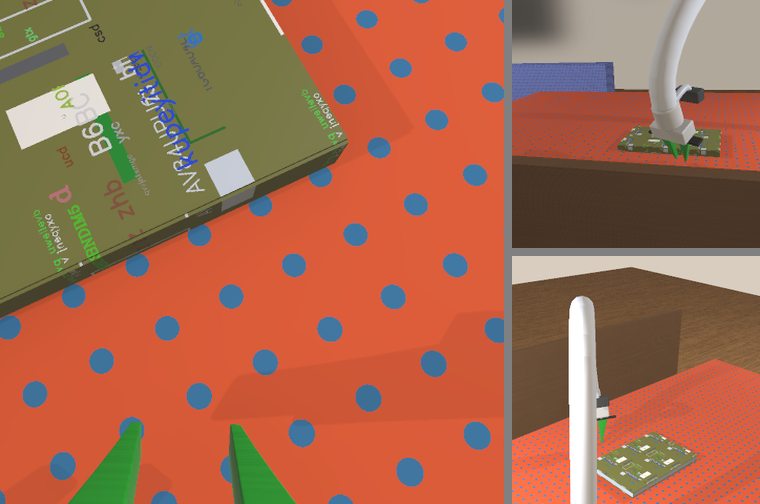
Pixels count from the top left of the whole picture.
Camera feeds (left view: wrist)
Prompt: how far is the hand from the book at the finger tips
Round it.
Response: 3 in

